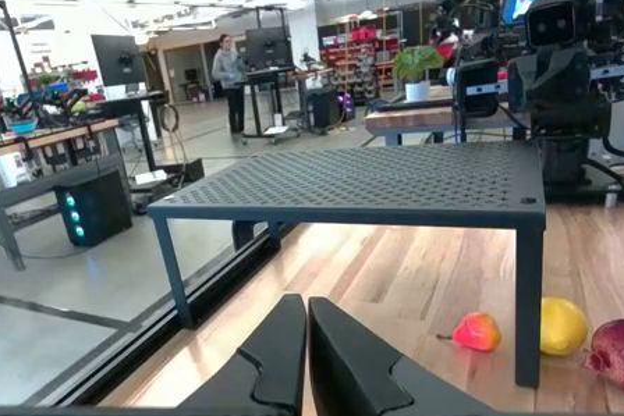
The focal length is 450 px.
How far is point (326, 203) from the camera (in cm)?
36.4
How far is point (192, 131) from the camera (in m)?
4.09
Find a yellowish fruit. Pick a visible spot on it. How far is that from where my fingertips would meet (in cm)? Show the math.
Where the fingertips would meet: pixel (308, 324), depth: about 11.0 cm
Yellowish fruit: pixel (564, 324), depth: about 34.4 cm
Ahead = object depth - fingertip depth = 34.4 - 11.0 = 23.4 cm
Right of the fingertips: about 21.9 cm
Down from the fingertips: about 4.2 cm
Distance = sqrt(ahead^2 + right^2 + down^2) = sqrt(23.4^2 + 21.9^2 + 4.2^2) = 32.3 cm
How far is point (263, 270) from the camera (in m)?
0.56
